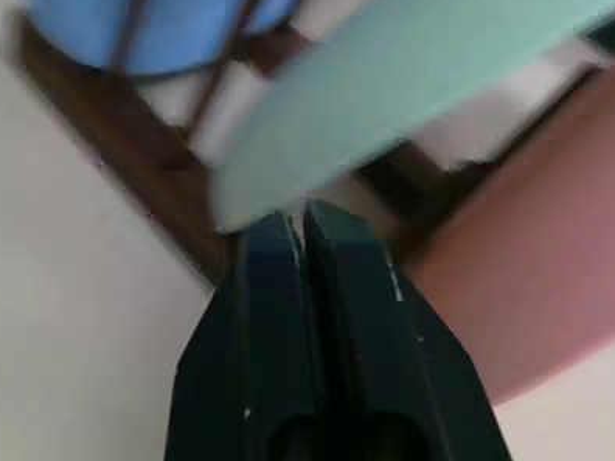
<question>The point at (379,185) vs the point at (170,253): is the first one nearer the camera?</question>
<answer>No.</answer>
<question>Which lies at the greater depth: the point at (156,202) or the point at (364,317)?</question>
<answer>point at (156,202)</answer>
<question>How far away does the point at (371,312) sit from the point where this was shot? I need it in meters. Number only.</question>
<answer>0.068</answer>
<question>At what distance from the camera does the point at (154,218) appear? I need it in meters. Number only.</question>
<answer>0.206</answer>
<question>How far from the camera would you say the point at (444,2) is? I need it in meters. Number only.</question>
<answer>0.082</answer>
